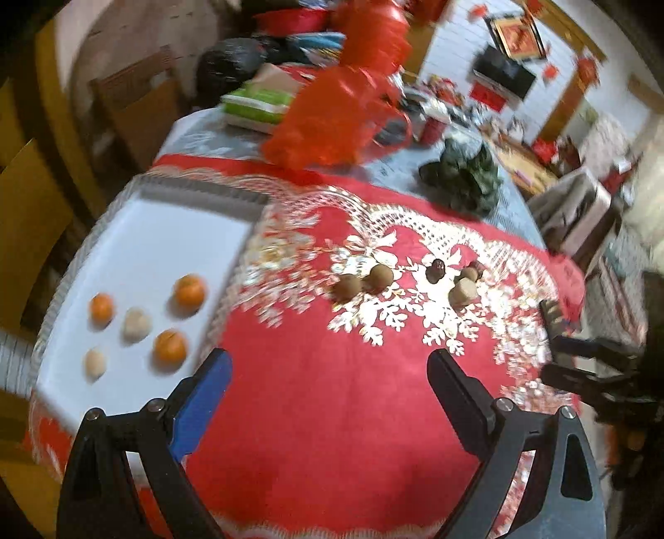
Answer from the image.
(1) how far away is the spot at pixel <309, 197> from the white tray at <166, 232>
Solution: around 0.198 meters
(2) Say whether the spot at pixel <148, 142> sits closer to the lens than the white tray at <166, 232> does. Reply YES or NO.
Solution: NO
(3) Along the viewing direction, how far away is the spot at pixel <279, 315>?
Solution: around 0.250 meters
